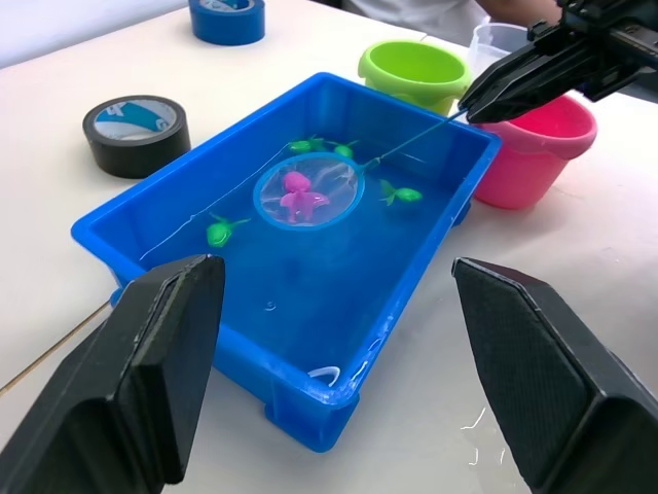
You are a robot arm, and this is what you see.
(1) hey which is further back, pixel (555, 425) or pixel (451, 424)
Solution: pixel (451, 424)
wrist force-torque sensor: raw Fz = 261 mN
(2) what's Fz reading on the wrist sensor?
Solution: Fz is reading 261 mN.
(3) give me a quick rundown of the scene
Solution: A blue plastic tub of water sits on a white table with small green toys and a pink one in it, and a black gripper at the upper right is holding a small blue net under the pink toy. Green and pink buckets are behind the tub, and two rolls of tape are on the left side of the table. Two dark gripper fingers show at the bottom of the frame.
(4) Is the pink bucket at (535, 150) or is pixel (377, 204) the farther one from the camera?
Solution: pixel (377, 204)
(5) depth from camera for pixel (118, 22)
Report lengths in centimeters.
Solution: 60.4 cm
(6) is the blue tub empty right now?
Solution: No, it has water and some small toys in it.
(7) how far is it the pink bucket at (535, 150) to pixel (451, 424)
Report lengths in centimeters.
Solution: 19.4 cm
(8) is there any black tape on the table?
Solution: Yes, there's a roll of black tape to the left of the tub.
